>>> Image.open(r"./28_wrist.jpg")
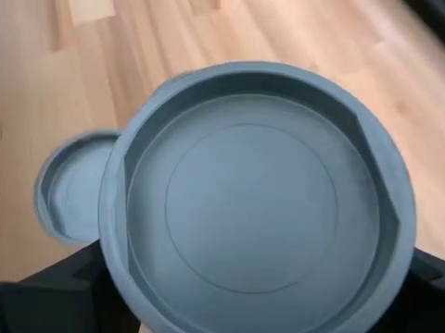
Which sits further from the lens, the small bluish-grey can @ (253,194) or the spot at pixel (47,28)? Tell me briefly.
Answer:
My answer is the spot at pixel (47,28).
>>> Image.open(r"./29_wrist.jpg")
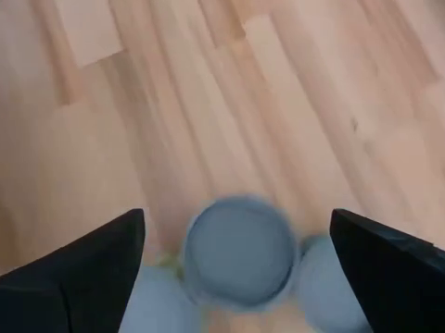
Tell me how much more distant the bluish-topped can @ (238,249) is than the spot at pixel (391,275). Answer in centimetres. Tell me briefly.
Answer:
Something like 9.9 cm.
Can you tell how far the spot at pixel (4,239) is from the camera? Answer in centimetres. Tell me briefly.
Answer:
About 23.2 cm.
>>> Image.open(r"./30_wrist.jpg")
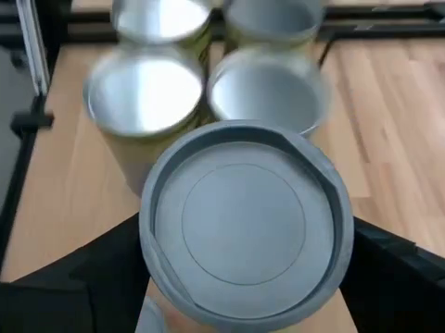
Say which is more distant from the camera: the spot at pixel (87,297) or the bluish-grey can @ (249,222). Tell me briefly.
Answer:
The bluish-grey can @ (249,222) is further away.
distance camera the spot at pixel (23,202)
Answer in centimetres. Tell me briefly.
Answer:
The depth is 37.7 cm.
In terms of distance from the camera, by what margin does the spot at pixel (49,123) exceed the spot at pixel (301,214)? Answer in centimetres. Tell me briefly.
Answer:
Close to 34.1 cm.
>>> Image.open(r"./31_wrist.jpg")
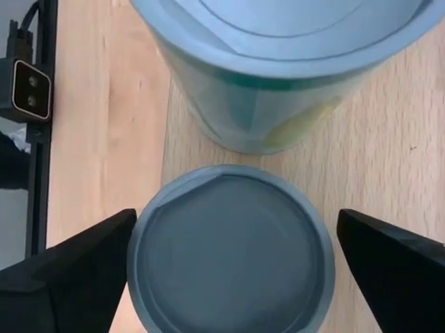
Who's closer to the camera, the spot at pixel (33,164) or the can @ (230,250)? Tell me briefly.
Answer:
The can @ (230,250) is nearer the lens.
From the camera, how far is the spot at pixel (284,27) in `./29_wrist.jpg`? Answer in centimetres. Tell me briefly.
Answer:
About 24.6 cm.
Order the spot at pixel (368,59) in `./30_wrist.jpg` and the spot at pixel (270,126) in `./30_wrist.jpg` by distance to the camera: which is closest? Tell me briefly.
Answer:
That would be the spot at pixel (270,126) in `./30_wrist.jpg`.
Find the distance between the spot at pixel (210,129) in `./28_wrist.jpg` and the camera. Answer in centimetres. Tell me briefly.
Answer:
The depth is 7.9 cm.
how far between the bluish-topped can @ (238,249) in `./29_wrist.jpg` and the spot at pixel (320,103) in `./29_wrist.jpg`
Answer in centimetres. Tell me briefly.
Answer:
Estimated: 13.5 cm.
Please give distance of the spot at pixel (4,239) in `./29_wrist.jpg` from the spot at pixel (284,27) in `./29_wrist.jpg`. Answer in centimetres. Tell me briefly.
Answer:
Estimated: 28.4 cm.
